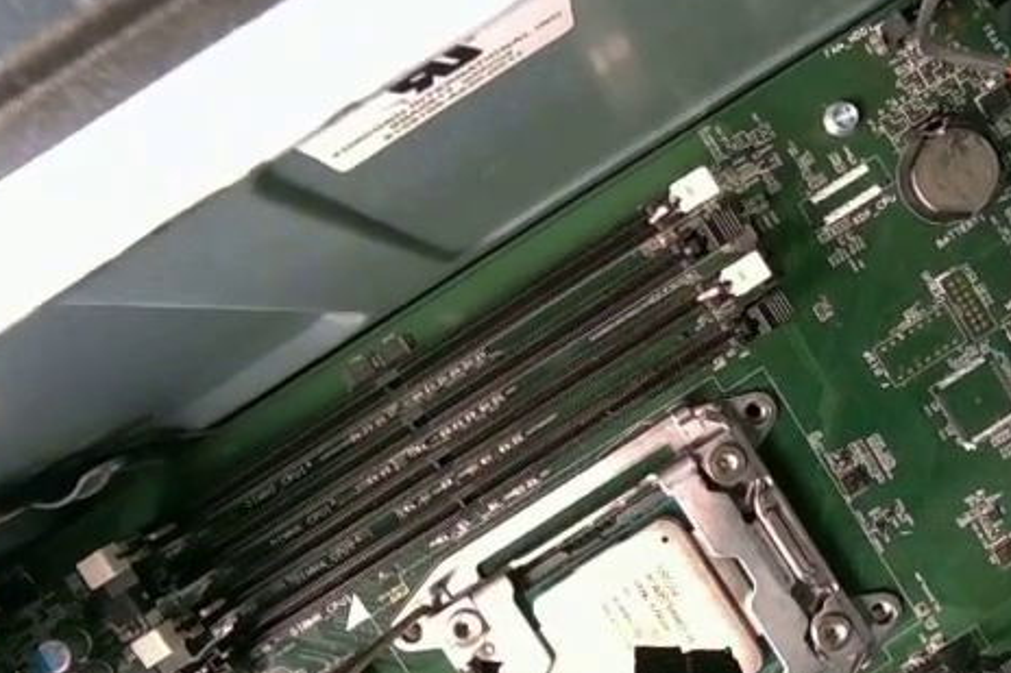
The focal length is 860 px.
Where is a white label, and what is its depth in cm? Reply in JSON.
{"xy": [463, 68], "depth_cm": 8.7}
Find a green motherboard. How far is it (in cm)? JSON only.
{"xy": [879, 268], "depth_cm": 19.9}
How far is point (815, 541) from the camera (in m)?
0.201
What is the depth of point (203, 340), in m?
0.143
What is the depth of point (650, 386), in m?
0.196
